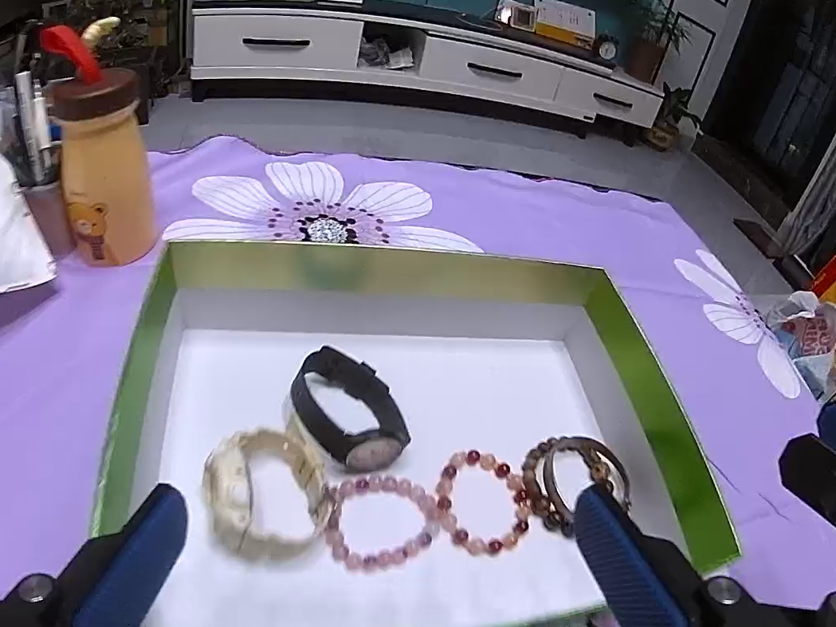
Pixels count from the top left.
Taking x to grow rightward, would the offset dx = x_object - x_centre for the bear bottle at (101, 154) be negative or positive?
Negative.
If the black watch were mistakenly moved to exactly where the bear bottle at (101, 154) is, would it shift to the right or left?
Left.
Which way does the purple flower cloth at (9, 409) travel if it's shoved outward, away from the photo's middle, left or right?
Left.
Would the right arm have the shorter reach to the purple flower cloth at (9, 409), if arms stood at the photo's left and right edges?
No.
